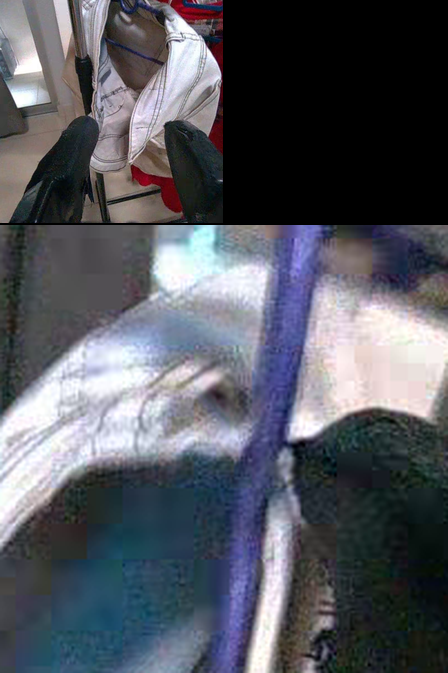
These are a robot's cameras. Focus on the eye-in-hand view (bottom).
From the viewpoint of this shot, is point [293, 357] under 20 centimeters away? Answer: yes
From the viewpoint of this shot, is point [395, 504] under 18 centimeters away? Answer: yes
From the viewpoint of this shot, is point [283, 424] under 4.5 centimeters away? Answer: no
From the viewpoint of this shot, is point [337, 451] under 20 centimeters away? Answer: yes
From the viewpoint of this shot, is point [382, 528] under 4.3 centimeters away? Answer: no
